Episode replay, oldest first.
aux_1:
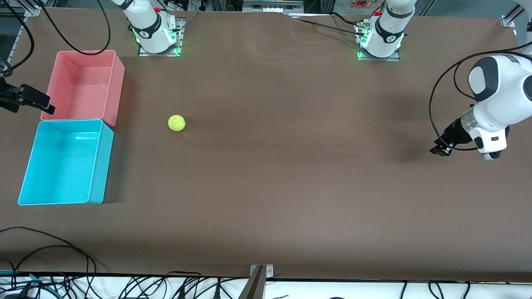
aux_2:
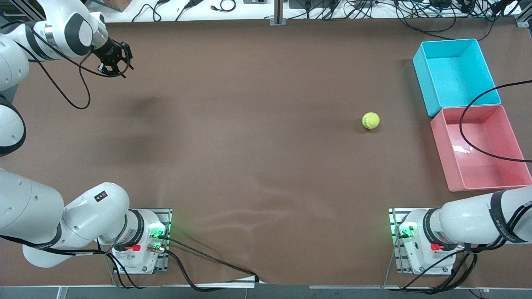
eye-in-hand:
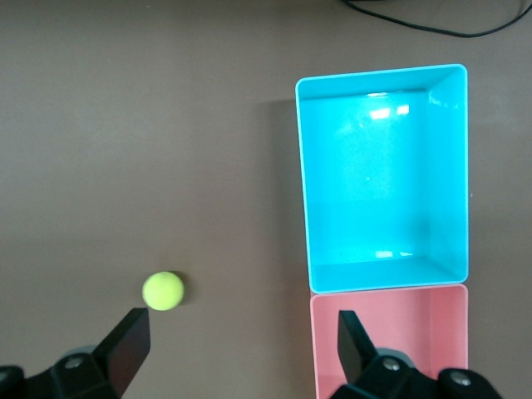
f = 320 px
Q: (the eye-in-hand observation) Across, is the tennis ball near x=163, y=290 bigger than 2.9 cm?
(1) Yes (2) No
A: 1
